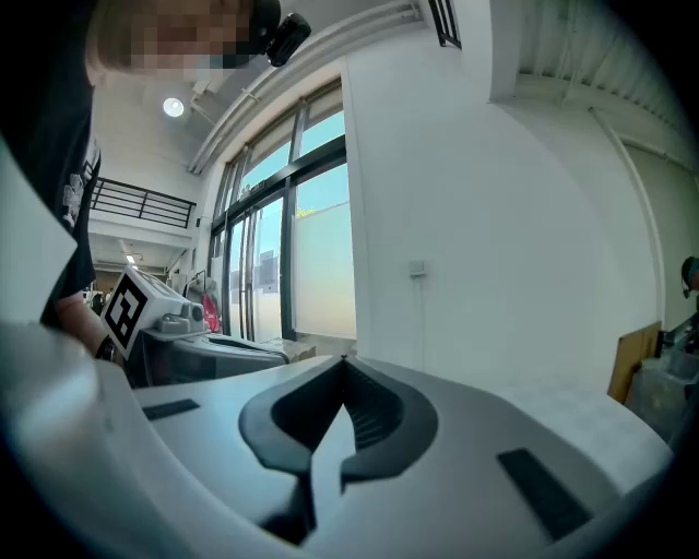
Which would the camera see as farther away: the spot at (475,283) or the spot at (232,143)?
spot at (232,143)
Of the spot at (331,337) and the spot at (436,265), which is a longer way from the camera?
spot at (331,337)
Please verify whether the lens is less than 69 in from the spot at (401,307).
Yes.
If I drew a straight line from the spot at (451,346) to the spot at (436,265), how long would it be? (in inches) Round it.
17
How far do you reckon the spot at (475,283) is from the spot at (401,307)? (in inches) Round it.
16
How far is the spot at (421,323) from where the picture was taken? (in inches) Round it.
32
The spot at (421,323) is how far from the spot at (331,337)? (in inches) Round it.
39
